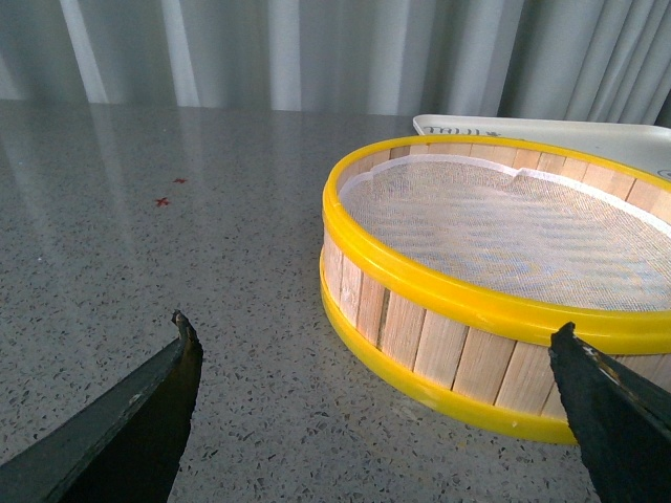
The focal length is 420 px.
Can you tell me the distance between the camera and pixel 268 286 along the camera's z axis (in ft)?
0.864

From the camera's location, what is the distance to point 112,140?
1.642 ft

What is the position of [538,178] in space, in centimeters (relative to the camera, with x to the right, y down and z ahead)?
(16.0, -6.2, 32.7)

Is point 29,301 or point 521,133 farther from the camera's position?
point 521,133

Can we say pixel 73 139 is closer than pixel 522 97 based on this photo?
Yes

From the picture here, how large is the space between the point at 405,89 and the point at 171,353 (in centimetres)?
64.7

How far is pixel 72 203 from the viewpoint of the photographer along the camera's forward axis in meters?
0.350

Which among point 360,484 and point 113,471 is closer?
point 113,471

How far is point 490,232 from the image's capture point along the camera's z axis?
28.0 centimetres

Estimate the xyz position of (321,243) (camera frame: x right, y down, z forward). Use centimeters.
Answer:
(-1.0, -1.0, 31.1)

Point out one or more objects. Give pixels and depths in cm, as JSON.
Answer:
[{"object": "steamer", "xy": [503, 304], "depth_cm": 15.1}]

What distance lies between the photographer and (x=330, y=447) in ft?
0.561

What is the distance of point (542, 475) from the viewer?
0.166 meters

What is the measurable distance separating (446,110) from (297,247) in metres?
0.493

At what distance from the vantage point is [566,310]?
5.81 inches

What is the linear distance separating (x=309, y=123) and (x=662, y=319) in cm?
53.3

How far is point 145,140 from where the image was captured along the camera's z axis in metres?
0.506

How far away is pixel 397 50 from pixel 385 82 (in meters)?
0.050
